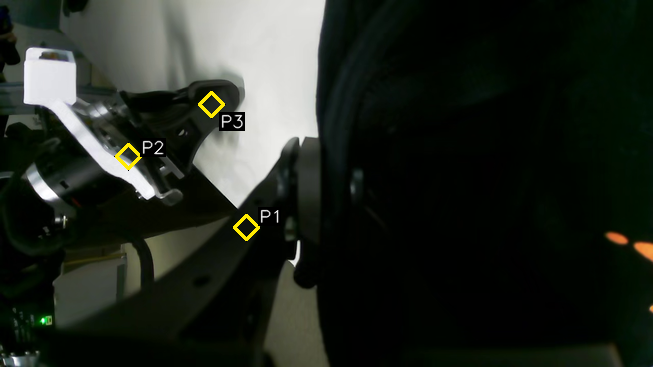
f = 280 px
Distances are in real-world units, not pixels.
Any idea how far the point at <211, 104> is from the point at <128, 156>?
The point at <211, 104> and the point at <128, 156> are 9.1 cm apart.

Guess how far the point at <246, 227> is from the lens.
The point at <246, 227> is at a depth of 7.6 cm.

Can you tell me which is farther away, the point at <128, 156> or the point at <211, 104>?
Between the point at <128, 156> and the point at <211, 104>, the object deeper in the scene is the point at <211, 104>.

